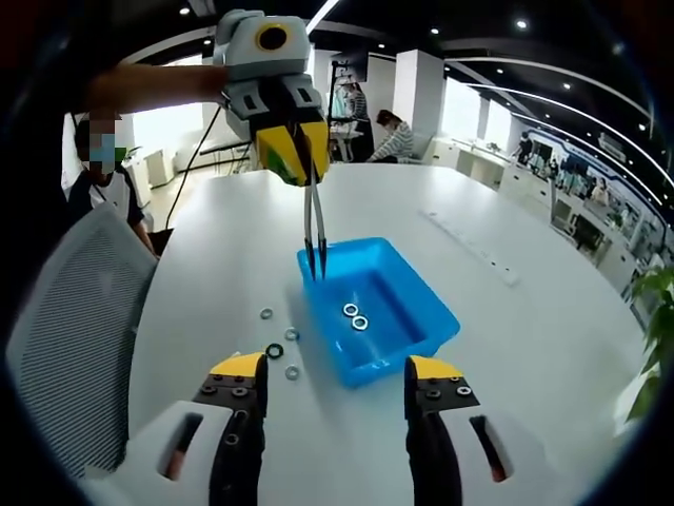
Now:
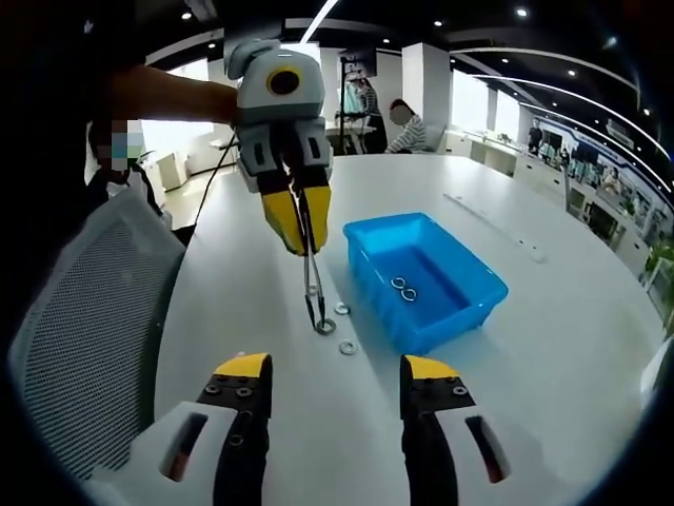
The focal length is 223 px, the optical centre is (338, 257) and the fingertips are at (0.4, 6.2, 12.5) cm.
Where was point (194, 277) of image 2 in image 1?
[167, 286]
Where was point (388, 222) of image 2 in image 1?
[345, 248]
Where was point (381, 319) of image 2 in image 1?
[328, 347]
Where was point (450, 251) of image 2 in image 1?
[406, 280]
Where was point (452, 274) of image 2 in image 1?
[408, 303]
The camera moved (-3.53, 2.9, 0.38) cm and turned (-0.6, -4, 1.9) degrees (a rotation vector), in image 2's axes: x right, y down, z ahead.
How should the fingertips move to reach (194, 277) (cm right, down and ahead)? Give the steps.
Same point in image 1: (167, 286)
Lens distortion: too large to triangulate
Estimated depth ≈ 26.8 cm
Right of the camera ≈ -20.5 cm
Down from the camera ≈ 2.8 cm
Offset = (right, down, depth) - fingertips = (-20.5, 2.8, 26.8) - (0.4, 6.2, 12.5) = (-20.9, -3.4, 14.3) cm
Would the fingertips close on that exact spot? no
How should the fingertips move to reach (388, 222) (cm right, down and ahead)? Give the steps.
Same point in image 1: (345, 248)
Lens distortion: small
Corrected for the turn = (345, 248) rotated by (0.6, 4, -1.9) degrees = (360, 245)
Parallax in x = 360 - 388 = -28 px
Pixels from centre = 360 - 338 = 22 px
Depth = (focal length × move right - pixels from centre × move ahead) / parallax = (223 × (-3.53) - 22 × 0.38) / (-28) = (-787.19 - 8.36) / (-28) = -795.55 / (-28) = 28.4 cm
Right of the camera = (x - centre x) × depth / focal length = (388 - 338) × 28.4 / 223 = 6.4 cm
Down from the camera = (y - centre y) × depth / focal length = (222 - 257) × 28.4 / 223 = -4.5 cm
Offset = (right, down, depth) - fingertips = (6.4, -4.5, 28.4) - (0.4, 6.2, 12.5) = (6.0, -10.7, 15.9) cm
Would the fingertips close on that exact spot? no
